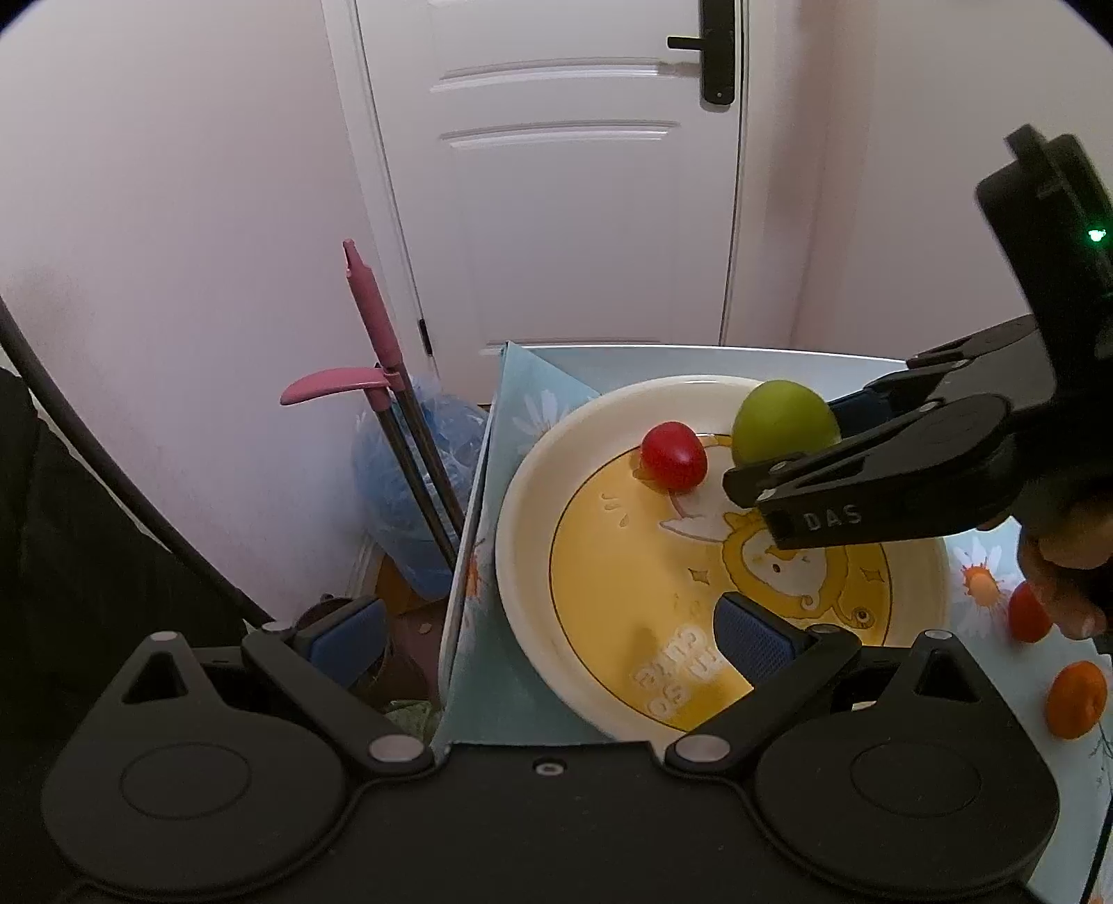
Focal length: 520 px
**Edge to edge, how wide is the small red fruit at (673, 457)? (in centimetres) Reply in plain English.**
For the small red fruit at (673, 457), the width is 3.5 centimetres.

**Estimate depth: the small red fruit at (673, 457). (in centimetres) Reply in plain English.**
The depth of the small red fruit at (673, 457) is 23.9 centimetres.

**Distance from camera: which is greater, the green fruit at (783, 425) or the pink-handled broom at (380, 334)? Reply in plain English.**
Between the green fruit at (783, 425) and the pink-handled broom at (380, 334), the one lying at greater depth is the pink-handled broom.

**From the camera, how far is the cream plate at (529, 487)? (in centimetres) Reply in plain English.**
From where the picture was taken, the cream plate at (529, 487) is about 22.6 centimetres away.

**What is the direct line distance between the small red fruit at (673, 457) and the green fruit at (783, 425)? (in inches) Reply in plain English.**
Going straight from the small red fruit at (673, 457) to the green fruit at (783, 425) covers 2.2 inches.

